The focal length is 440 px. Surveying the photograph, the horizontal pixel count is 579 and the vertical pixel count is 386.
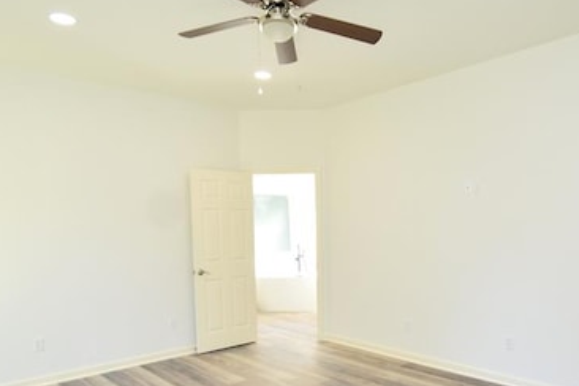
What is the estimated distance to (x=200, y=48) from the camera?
373cm

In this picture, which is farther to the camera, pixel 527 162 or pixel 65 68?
pixel 65 68

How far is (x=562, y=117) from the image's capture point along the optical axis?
10.9 ft

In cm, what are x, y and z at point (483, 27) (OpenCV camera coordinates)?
(140, -118, 318)

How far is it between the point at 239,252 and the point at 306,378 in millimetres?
1930

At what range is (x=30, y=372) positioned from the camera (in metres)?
4.19

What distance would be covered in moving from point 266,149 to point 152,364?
278 cm

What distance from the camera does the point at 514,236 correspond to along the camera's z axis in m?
3.58

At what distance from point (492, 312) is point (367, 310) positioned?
5.09 feet

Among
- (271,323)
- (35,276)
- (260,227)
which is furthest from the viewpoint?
(260,227)

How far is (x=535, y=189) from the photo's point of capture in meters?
3.47

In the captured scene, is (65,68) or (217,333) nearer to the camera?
(65,68)

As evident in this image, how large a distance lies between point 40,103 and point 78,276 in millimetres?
1608

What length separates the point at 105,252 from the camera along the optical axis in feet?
15.4

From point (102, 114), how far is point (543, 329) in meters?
4.56

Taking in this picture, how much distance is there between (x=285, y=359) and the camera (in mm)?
4673

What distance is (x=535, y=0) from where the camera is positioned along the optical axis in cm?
278

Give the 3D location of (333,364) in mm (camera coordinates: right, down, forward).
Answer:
(459, 1788, 4412)

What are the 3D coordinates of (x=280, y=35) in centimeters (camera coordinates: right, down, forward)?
(-3, -84, 257)

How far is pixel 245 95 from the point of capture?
5055 millimetres

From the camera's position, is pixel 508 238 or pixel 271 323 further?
pixel 271 323

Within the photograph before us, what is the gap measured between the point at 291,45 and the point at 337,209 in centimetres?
284

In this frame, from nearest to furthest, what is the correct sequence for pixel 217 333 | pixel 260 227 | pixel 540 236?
pixel 540 236, pixel 217 333, pixel 260 227
